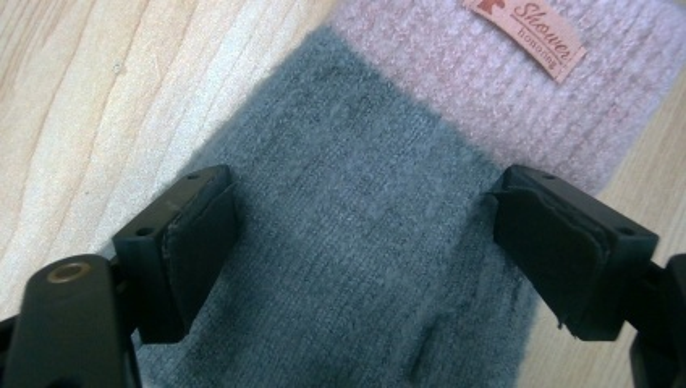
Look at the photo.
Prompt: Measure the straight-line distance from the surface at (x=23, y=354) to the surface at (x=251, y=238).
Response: 51 millimetres

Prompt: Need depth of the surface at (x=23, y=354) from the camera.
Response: 47 millimetres

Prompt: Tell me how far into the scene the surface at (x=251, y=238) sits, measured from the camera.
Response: 93 millimetres

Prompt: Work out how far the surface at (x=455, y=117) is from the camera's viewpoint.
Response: 95 millimetres

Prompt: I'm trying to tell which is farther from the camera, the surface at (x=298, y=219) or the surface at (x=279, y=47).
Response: The surface at (x=279, y=47)

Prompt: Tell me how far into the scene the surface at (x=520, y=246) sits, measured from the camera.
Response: 82 millimetres

